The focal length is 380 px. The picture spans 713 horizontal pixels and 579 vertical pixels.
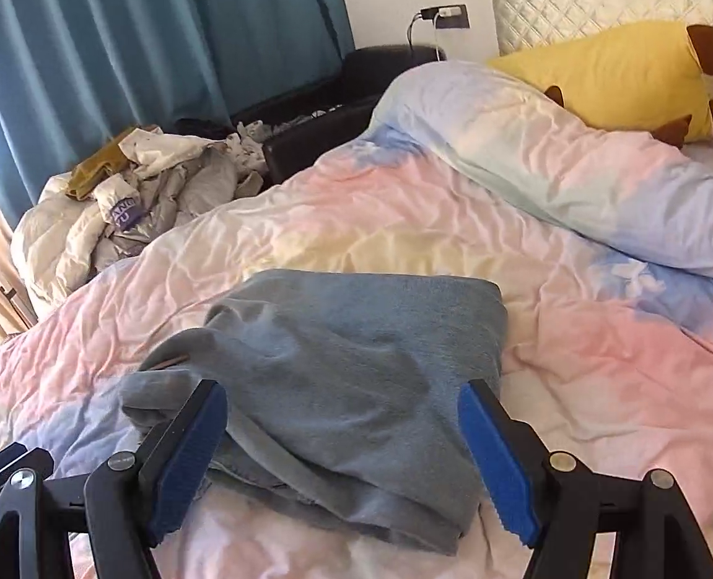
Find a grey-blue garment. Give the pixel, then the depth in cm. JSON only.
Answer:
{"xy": [350, 363], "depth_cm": 32.4}

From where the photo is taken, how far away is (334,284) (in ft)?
1.379

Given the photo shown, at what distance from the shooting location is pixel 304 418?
0.288m

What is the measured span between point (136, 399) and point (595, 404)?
414 millimetres

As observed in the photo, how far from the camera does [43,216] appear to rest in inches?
37.44

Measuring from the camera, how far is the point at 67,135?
1.086m

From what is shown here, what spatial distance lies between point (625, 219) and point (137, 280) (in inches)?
28.47

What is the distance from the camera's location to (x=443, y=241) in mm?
485

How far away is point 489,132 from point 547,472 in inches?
22.50

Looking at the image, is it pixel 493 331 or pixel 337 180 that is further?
pixel 337 180

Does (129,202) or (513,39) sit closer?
(513,39)

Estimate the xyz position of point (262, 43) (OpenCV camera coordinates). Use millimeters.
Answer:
(-394, -1056, 1342)

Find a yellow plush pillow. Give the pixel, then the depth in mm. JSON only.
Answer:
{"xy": [622, 72], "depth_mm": 390}

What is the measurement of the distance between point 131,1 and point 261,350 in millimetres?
1522

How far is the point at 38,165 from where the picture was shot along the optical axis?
1051 millimetres

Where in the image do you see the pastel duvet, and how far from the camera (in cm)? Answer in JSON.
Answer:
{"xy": [610, 350], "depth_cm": 30.7}

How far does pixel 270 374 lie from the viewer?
12.54 inches

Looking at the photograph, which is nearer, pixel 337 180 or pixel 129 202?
pixel 337 180

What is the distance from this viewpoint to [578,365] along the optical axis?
310 mm

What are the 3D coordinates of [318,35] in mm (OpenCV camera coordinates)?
(-161, -1161, 1447)
